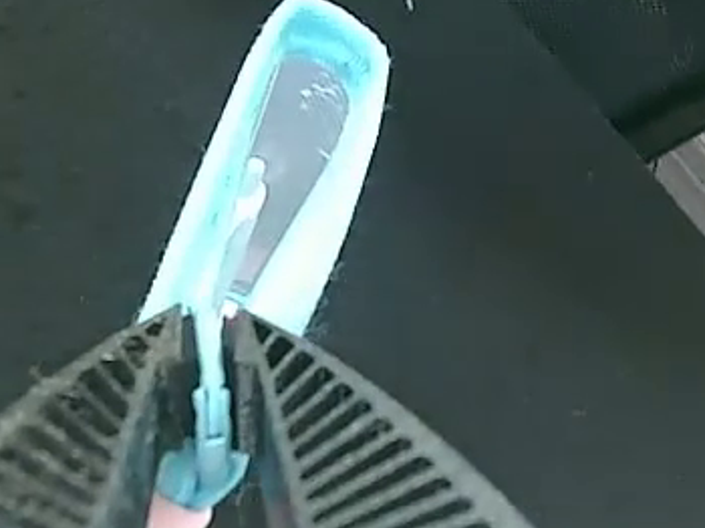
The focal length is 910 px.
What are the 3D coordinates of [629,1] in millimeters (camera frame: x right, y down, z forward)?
(152, -145, 509)

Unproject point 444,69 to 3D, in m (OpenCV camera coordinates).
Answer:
(0.049, -0.103, 0.481)

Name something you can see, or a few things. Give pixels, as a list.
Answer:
- pouch (293, 136)

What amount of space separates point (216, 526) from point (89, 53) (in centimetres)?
21.2

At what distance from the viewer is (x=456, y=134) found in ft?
1.539

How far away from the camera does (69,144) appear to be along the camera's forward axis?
15.08 inches

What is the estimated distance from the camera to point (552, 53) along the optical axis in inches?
22.35

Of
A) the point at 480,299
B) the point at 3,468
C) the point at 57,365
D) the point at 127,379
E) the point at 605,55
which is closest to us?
the point at 3,468

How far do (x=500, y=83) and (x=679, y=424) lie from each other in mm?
189

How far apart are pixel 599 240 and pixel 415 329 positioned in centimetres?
12.2

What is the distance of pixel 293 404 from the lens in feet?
0.369

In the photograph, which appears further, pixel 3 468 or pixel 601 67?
pixel 601 67

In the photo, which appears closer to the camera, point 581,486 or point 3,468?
point 3,468

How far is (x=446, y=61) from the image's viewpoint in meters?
0.484

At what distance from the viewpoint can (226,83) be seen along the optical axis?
426 mm

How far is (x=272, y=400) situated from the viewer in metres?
0.113

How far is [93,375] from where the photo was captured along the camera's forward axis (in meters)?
0.114

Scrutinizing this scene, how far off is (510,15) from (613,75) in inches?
3.06
